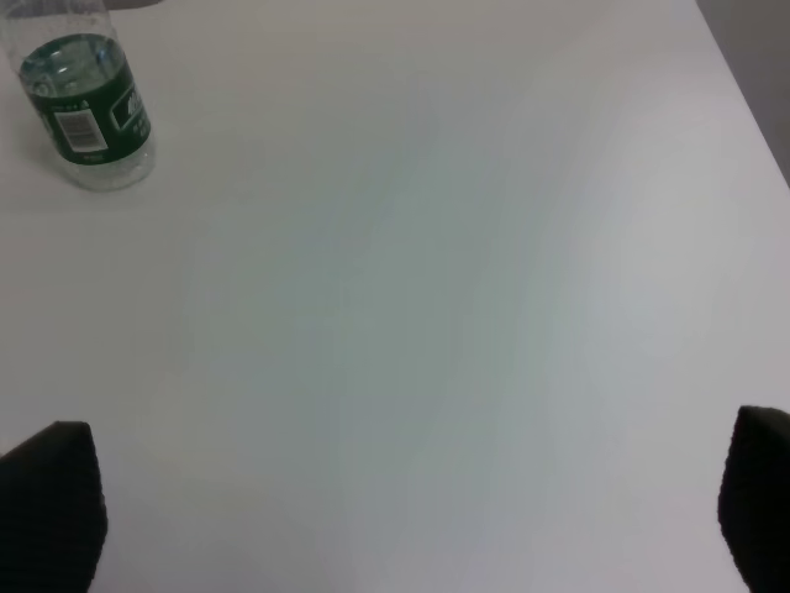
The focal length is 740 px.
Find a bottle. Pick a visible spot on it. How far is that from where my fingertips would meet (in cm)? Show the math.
Where the fingertips would meet: at (421, 492), depth ≈ 12.0 cm
Bottle: at (62, 46), depth ≈ 38.4 cm
Forward = object depth − fingertip depth = 38.4 − 12.0 = 26.4 cm
Right of the fingertips ≈ -17.4 cm
Down from the fingertips ≈ -16.1 cm
Total distance = √(forward² + right² + down²) = √(26.4² + (-17.4)² + (-16.1)²) = 35.5 cm
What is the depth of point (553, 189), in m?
0.44
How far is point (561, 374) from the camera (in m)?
0.36
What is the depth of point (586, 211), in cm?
43.0
